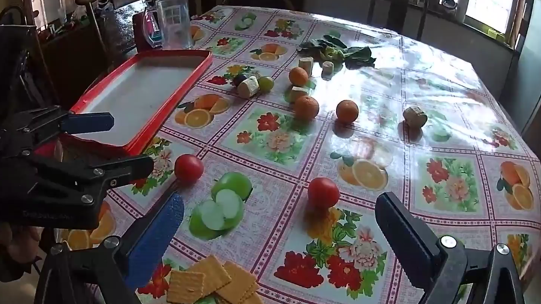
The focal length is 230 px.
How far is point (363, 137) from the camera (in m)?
0.308
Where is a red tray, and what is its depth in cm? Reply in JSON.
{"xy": [141, 92], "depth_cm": 38.0}
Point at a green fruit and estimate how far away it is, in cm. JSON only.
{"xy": [235, 182], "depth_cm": 24.5}
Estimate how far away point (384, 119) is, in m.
0.339
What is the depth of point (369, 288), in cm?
15.4
